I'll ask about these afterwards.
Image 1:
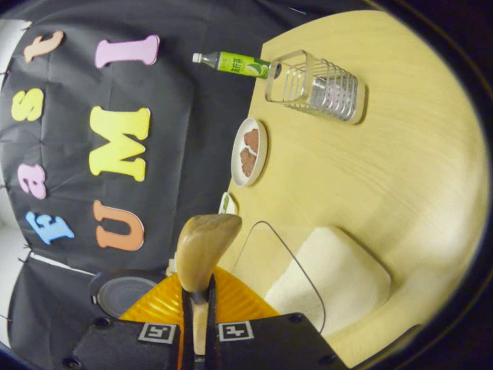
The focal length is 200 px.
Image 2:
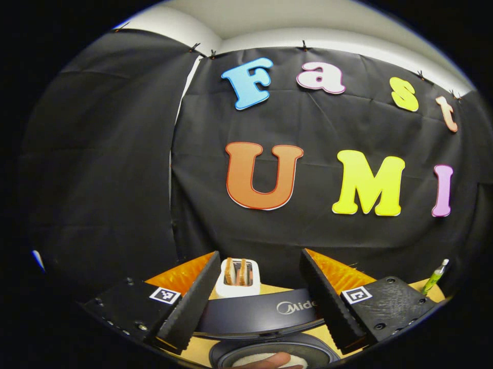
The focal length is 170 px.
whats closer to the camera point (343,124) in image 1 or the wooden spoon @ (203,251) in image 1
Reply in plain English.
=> The wooden spoon @ (203,251) in image 1.
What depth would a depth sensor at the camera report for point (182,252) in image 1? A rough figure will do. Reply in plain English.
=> 9 cm, roughly.
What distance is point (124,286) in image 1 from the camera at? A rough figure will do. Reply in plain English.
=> Approximately 35 cm.
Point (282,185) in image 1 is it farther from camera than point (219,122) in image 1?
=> no
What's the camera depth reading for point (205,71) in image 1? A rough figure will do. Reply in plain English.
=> About 65 cm.
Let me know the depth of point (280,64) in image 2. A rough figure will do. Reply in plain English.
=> About 62 cm.
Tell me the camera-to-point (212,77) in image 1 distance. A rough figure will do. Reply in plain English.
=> About 67 cm from the camera.
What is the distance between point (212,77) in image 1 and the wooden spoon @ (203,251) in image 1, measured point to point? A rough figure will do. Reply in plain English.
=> About 79 cm.
